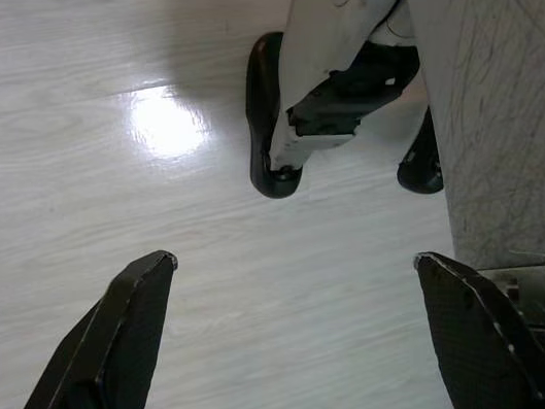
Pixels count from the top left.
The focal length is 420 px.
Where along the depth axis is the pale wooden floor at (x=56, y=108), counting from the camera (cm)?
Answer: 45.3 cm
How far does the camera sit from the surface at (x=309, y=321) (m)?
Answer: 0.640 m
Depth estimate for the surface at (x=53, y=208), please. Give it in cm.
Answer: 49.1 cm
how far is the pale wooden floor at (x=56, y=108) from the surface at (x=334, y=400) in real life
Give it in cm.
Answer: 64.2 cm
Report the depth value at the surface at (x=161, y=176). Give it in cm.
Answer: 51.5 cm
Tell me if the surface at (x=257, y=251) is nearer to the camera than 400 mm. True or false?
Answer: false
